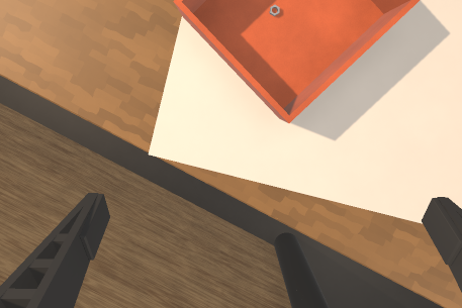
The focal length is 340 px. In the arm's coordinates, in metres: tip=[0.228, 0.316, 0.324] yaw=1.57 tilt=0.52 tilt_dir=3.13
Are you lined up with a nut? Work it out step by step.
Nut: pixel (276, 7)
Where the gripper would land: (240, 125)
Gap right in the image ≈ 0.035 m
Gap up in the image ≈ 0.124 m
Image right, in the arm's axes = (cos(yaw), sin(yaw)) = (cos(1.57), sin(1.57)) = (0.001, 1.000)
Image up, in the arm's axes = (-sin(yaw), cos(yaw)) = (-1.000, 0.001)
Move = gap right × image right + gap up × image up = 0.035 × (0.001, 1.000) + 0.124 × (-1.000, 0.001) = (-0.124, 0.035) m
Goal = tip + move = (0.228, 0.316) + (-0.124, 0.035) = (0.104, 0.351) m
Distance to move = √((-0.124)² + 0.035²) = 0.129 m
Lined up (within 0.02 m)? 0.129 ≥ 0.02, so no
